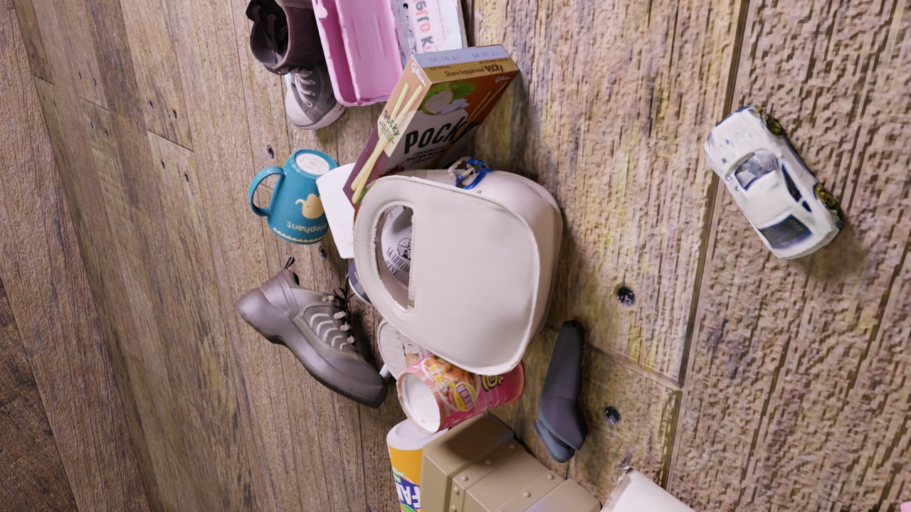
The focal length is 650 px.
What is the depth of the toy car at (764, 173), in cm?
42.5
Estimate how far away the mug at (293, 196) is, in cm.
84.0
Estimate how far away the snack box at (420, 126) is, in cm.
61.5
